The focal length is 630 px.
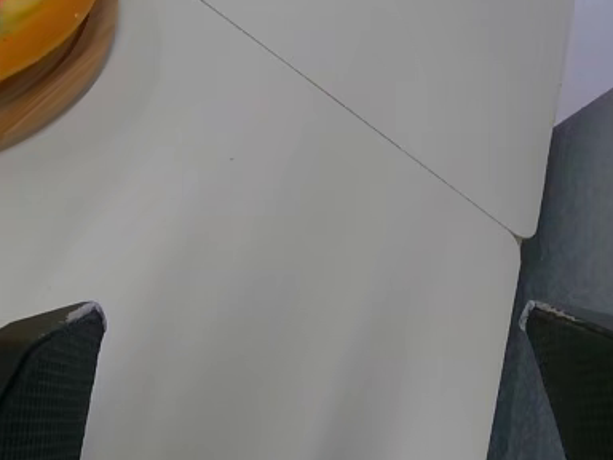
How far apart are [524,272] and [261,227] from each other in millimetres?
184

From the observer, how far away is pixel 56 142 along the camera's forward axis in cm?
21.9

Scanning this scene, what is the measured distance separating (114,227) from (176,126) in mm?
56

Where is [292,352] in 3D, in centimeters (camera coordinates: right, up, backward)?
(-0.6, -4.8, -24.0)

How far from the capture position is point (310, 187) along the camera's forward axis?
0.281 m

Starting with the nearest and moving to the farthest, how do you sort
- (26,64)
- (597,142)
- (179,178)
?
(26,64)
(179,178)
(597,142)

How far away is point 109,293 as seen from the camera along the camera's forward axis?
20.7cm

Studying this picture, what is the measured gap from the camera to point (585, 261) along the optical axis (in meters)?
0.339

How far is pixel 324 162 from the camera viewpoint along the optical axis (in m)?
0.293

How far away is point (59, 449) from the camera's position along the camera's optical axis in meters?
0.078

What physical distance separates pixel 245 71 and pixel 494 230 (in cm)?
15.3

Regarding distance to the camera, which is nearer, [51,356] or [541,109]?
[51,356]

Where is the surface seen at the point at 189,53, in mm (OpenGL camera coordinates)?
(-52, 77, -275)

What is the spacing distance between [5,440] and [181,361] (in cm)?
15.4

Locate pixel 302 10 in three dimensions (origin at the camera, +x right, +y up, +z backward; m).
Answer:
(-0.003, 0.113, -0.330)

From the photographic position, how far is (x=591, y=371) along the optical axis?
8.5cm

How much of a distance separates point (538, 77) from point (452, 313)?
205 mm

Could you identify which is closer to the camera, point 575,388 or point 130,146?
point 575,388

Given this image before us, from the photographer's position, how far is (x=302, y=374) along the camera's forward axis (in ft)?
0.783

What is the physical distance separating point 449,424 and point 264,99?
164 millimetres

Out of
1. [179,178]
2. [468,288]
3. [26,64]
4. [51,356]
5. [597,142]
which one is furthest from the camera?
[597,142]

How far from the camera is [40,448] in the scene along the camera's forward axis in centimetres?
7.1

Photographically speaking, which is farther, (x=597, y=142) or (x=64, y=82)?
(x=597, y=142)
